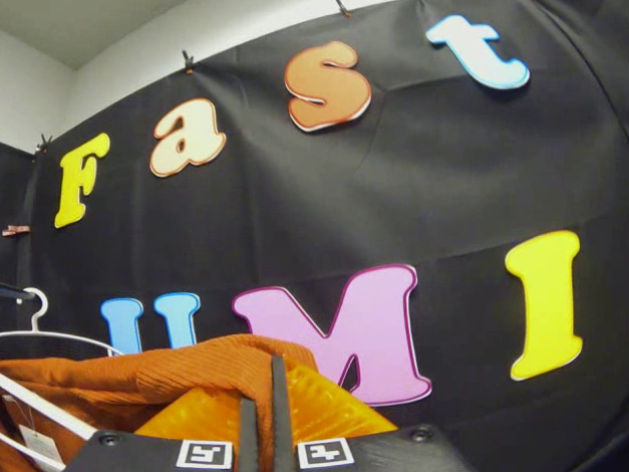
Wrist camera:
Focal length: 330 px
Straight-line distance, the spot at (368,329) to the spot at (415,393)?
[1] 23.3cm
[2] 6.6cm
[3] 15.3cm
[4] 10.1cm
[3] 15.3cm
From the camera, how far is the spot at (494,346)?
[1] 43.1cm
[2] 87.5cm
[1] 43.1cm
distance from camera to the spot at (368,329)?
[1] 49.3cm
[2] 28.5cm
[1] 49.3cm
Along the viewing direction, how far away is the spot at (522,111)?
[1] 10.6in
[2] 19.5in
[2] 19.5in
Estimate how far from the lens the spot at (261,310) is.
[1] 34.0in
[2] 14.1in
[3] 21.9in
[3] 21.9in
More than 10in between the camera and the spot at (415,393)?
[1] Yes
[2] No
[1] Yes
